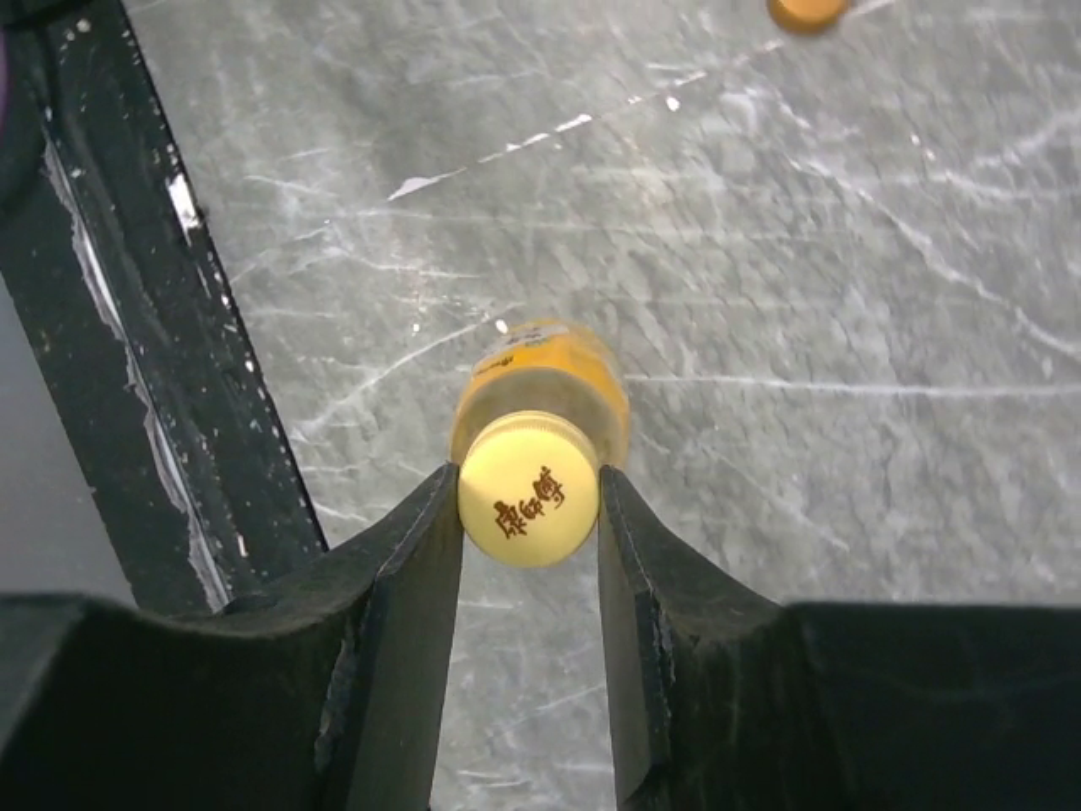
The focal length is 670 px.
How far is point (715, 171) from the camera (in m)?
0.335
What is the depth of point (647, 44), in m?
0.333
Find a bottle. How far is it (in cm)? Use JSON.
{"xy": [543, 418], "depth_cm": 14.1}
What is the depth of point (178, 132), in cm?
35.6
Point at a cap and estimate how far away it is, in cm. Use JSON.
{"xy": [527, 482], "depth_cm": 13.4}
